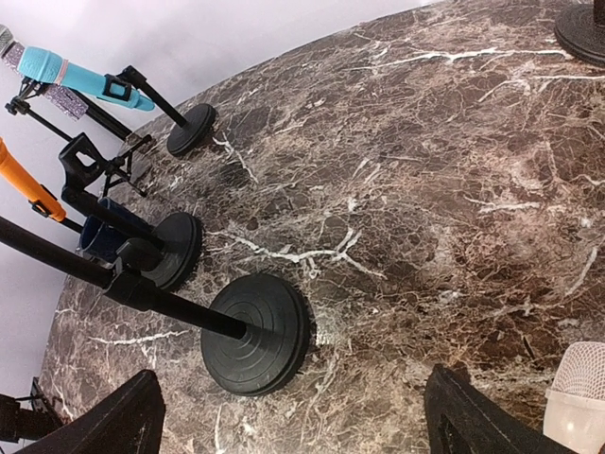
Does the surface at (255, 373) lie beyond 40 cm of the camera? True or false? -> false
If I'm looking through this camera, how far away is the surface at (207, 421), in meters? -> Somewhere near 0.263 m.
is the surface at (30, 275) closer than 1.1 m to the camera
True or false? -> true
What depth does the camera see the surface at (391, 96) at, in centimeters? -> The camera is 31.9 cm from the surface at (391, 96).
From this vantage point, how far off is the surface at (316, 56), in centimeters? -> It's about 43.9 cm away.
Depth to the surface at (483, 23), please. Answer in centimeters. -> Around 29.0 cm.
